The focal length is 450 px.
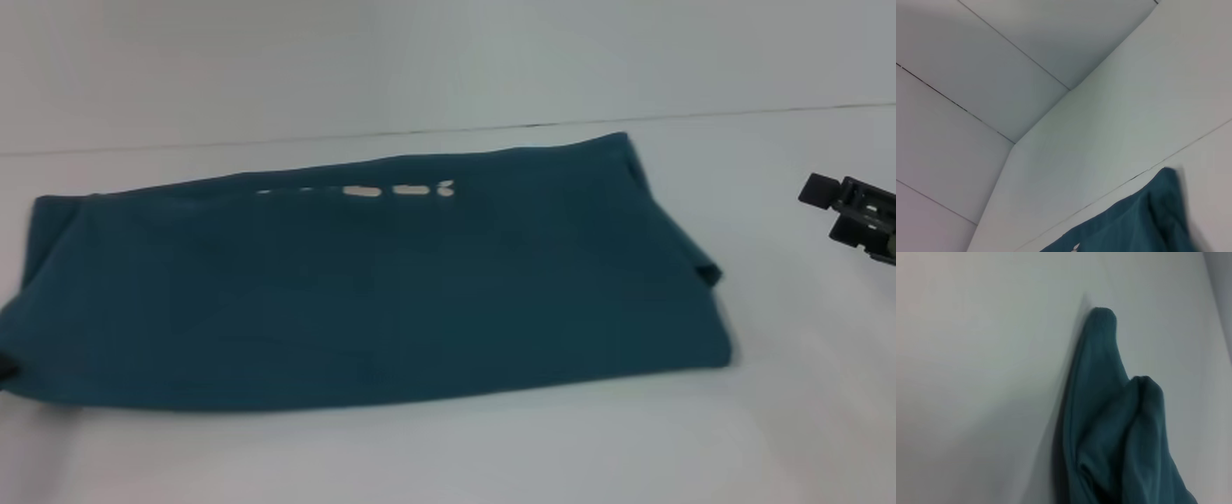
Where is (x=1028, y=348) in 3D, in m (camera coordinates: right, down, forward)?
(-0.019, -0.016, 0.245)

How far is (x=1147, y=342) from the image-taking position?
46.2cm

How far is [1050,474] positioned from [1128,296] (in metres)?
0.233

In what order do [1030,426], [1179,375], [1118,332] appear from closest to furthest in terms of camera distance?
[1030,426] < [1118,332] < [1179,375]

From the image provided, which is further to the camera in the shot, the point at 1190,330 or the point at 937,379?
the point at 1190,330

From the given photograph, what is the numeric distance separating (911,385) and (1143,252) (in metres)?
0.393

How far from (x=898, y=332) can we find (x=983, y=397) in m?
0.052

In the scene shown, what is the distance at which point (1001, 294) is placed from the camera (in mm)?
230

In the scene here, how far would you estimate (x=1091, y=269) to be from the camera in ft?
1.159

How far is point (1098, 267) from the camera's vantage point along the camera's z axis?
0.368m

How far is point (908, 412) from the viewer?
6.34 inches

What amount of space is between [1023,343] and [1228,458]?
2.138 ft

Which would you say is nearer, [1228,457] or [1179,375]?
[1179,375]

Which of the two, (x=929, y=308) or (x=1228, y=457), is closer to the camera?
(x=929, y=308)

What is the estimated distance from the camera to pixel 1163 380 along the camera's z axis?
49.0 centimetres

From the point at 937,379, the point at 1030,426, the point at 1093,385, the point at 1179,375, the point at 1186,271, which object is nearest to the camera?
the point at 937,379

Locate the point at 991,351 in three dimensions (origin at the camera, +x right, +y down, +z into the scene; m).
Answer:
(-0.034, -0.013, 0.213)

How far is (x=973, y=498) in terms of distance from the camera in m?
0.184

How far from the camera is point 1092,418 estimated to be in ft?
0.973

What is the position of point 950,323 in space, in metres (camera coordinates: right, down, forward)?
(-0.048, -0.023, 0.190)

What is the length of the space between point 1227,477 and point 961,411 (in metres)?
0.657

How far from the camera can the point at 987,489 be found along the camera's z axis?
0.193m

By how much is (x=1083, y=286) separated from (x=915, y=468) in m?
0.209
